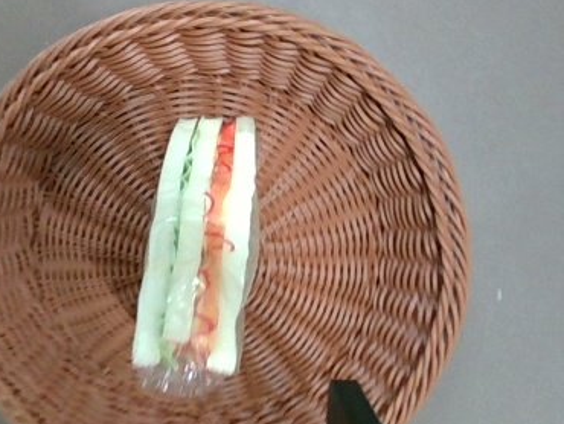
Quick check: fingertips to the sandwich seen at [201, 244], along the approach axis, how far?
~12.4 centimeters

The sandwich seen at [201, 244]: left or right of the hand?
right

